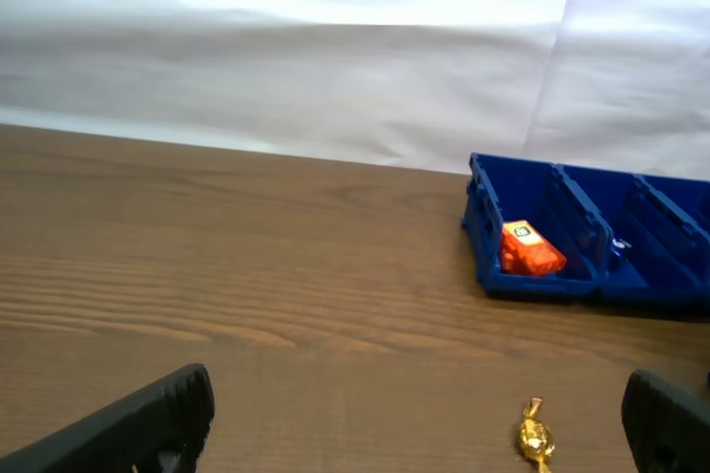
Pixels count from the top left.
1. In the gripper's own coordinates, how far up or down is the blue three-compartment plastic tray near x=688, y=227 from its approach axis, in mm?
Move 96 millimetres down.
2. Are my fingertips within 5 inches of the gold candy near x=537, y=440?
No
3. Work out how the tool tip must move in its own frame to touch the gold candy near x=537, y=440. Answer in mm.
Go 72 millimetres right, 157 millimetres down and 114 millimetres forward.
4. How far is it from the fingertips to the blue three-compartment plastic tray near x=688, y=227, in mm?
About 403 millimetres straight-line.
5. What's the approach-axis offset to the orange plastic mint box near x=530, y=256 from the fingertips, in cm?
Still 27.3 centimetres.
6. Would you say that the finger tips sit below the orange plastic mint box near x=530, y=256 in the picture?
Yes.
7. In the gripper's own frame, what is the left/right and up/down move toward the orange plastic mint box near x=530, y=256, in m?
Move 0.092 metres right and 0.114 metres down.
